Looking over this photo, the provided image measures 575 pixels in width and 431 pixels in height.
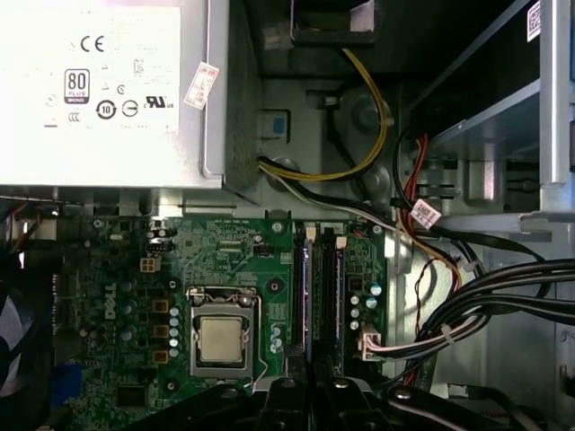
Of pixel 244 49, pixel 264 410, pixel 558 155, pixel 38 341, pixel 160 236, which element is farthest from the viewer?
pixel 160 236

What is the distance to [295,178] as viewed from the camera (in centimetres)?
24.1

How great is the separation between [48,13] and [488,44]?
0.583ft

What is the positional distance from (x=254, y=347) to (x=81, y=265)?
141 mm

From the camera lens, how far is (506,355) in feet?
0.909

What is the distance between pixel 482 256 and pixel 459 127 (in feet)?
0.449

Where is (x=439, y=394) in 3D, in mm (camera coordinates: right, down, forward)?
(94, 107, 215)

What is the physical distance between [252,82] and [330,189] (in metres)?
0.100

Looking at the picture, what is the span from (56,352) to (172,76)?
0.232 m

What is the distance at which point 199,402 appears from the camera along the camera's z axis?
0.317ft

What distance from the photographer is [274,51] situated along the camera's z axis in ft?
0.741

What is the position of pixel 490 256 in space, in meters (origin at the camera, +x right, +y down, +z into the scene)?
(0.162, 0.029, 0.280)

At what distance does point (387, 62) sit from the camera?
0.767 feet

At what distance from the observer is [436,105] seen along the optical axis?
0.220m

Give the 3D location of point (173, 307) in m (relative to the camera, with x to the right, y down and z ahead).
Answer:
(-0.082, 0.064, 0.260)

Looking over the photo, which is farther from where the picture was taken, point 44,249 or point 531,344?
point 531,344

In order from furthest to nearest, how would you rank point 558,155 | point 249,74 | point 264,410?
point 249,74 → point 558,155 → point 264,410

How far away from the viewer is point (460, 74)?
0.188 metres

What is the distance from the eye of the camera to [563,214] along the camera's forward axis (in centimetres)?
11.8

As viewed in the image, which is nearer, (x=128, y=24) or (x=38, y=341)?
(x=128, y=24)

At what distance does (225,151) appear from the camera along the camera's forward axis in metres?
0.122

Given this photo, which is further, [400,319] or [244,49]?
[400,319]

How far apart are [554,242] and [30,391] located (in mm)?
357
